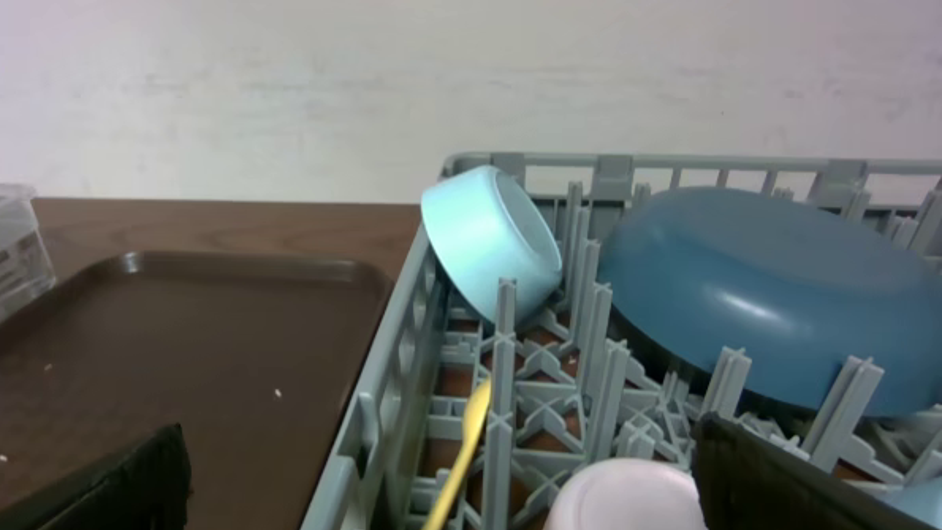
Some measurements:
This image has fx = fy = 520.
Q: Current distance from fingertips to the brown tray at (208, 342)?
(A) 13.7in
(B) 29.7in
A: A
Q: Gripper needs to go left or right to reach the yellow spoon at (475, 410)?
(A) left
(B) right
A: B
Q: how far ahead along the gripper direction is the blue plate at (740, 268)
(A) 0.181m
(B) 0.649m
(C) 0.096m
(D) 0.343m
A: A
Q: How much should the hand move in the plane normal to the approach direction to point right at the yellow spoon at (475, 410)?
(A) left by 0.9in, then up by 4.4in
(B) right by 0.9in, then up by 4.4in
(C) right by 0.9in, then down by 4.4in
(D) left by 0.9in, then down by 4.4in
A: C
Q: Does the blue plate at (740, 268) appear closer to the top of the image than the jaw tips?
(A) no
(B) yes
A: B
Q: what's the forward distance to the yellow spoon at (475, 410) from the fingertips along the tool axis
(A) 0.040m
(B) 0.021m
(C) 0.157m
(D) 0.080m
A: C
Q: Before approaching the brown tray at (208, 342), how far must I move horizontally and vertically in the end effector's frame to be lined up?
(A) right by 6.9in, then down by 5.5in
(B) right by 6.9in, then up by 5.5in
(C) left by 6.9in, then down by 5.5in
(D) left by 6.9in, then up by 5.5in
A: C
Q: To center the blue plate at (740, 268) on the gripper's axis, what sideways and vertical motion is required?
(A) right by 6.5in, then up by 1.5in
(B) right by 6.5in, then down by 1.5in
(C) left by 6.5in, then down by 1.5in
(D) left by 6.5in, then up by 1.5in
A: B
